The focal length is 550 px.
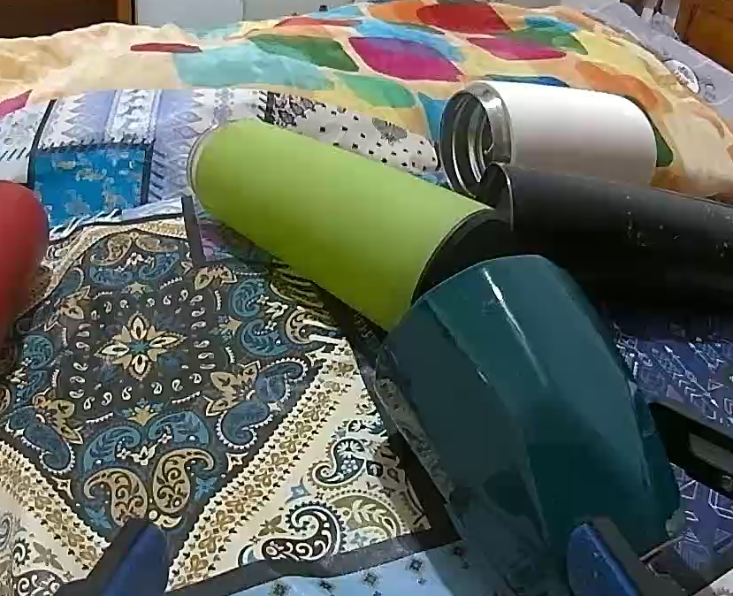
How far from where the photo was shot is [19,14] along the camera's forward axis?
1943 mm

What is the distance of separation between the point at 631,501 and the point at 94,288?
246mm

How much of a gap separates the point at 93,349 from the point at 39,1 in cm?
267.9

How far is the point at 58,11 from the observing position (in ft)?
6.641

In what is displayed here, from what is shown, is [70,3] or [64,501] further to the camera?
[70,3]

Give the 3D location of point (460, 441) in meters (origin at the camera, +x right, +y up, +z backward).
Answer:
(0.025, -0.037, -0.138)

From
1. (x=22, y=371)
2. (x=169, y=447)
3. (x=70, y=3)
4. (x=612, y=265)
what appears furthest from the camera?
(x=70, y=3)

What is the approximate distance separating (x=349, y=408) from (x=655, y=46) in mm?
1349

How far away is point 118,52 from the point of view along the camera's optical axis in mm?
575

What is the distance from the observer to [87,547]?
0.459 feet

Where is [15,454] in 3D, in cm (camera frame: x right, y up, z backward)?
(-12.4, -5.0, -15.7)

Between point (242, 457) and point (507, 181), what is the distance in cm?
16.0

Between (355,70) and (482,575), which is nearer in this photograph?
(482,575)

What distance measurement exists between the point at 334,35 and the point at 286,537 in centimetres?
78.7

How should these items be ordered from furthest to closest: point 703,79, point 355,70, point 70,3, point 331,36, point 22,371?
point 70,3, point 703,79, point 331,36, point 355,70, point 22,371

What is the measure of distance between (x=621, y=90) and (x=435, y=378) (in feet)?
3.017

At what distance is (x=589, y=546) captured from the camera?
0.095 metres

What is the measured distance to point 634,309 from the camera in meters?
0.270

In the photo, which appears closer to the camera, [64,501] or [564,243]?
[64,501]

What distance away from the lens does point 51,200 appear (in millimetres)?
434

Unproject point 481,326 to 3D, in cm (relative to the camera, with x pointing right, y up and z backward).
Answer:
(3.0, -0.7, -13.8)

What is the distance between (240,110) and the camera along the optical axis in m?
0.516

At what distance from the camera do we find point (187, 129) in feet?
1.593
